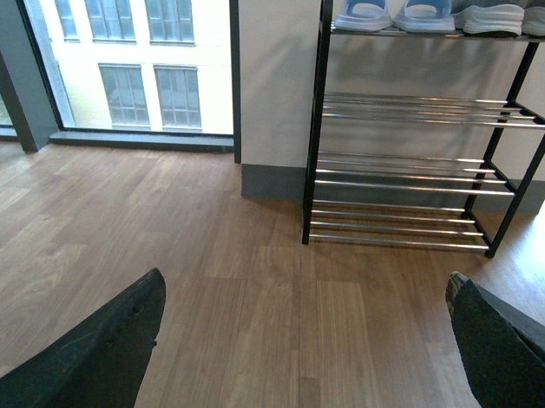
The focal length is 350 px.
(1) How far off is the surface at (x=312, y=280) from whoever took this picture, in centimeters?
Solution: ~81cm
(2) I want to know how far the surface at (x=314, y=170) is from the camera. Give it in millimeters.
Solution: ~845mm
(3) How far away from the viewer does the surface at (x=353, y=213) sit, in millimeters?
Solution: ~1011mm
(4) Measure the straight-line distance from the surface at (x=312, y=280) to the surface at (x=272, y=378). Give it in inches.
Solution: ~10in
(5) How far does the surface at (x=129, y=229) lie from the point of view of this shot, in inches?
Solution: ~38in
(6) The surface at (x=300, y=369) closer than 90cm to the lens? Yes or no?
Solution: yes
